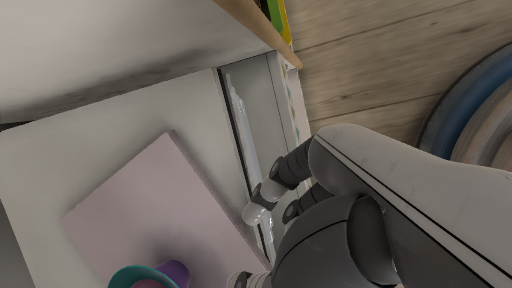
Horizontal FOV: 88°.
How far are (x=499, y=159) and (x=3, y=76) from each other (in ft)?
2.047

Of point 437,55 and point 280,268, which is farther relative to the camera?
point 437,55

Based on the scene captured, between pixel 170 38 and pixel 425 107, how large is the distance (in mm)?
671

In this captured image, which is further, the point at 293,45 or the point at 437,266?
the point at 293,45

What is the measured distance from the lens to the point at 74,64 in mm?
217

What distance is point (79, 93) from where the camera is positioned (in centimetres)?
33.5

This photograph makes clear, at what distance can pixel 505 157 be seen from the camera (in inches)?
16.25

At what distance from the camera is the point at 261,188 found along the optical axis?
9.44 inches

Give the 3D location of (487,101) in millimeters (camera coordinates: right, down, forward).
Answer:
(417, -76, 481)

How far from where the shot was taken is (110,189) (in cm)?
29.4

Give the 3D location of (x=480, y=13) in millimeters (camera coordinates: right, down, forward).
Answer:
(508, -295, 606)

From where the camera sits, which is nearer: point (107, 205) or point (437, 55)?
point (107, 205)

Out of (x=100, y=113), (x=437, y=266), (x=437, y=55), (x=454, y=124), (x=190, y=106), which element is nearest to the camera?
(x=437, y=266)

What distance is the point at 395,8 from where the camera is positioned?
0.643 m

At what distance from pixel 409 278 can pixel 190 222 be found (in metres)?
0.232

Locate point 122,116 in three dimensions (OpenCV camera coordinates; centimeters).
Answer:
(-14.4, -3.0, 28.9)

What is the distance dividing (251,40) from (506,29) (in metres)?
0.667

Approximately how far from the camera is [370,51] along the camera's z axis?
0.673m

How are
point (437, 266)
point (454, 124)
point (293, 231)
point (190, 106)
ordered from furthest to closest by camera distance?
point (454, 124)
point (190, 106)
point (293, 231)
point (437, 266)

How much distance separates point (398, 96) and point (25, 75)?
71.9cm

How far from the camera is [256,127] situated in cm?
38.9

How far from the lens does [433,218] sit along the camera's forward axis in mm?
76

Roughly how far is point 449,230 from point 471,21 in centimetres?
76.1
